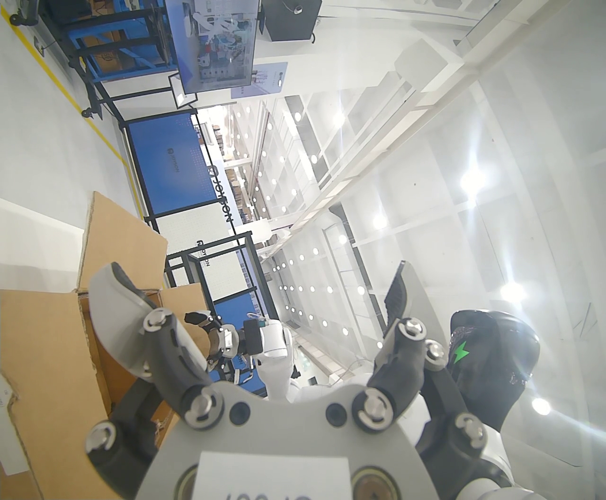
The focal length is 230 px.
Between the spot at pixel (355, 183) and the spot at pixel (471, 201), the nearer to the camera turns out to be the spot at pixel (471, 201).
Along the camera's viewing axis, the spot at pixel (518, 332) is 0.48 m out.
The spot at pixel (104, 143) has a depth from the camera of 2.37 m.
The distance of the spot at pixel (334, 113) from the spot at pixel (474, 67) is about 2.81 m.
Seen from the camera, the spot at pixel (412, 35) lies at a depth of 3.45 m.
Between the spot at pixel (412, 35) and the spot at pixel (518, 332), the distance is 5.04 m.
